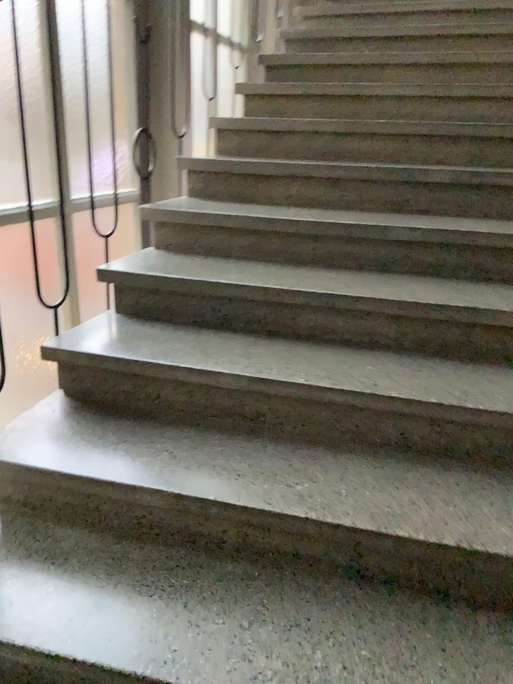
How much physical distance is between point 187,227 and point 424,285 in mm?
860

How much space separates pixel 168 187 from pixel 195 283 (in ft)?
2.05

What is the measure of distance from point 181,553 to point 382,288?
0.93m

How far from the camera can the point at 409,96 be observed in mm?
2549

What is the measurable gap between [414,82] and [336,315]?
152cm

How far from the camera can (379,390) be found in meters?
1.39

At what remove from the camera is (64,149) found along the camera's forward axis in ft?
5.49

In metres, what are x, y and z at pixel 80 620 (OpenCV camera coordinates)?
(-0.33, 0.54, 1.07)

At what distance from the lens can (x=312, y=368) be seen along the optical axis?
1.49 metres

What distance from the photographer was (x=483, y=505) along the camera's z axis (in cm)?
120

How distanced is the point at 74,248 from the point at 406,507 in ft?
5.24

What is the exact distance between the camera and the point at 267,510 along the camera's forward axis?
1.18 metres

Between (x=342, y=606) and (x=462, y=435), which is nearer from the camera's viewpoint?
(x=342, y=606)

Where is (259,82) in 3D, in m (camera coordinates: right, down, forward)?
(0.02, -1.29, 2.91)

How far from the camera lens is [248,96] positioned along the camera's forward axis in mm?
2826

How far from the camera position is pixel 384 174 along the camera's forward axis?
2.18m

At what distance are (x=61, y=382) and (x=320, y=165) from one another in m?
1.34

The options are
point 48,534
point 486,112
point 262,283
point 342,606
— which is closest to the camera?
point 342,606

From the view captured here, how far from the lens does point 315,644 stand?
1.04 m

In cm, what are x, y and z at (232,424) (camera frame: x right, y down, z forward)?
(-6, 24, 150)

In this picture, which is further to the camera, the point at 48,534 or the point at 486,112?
the point at 486,112

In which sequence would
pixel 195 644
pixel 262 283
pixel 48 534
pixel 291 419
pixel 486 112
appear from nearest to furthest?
pixel 195 644, pixel 48 534, pixel 291 419, pixel 262 283, pixel 486 112
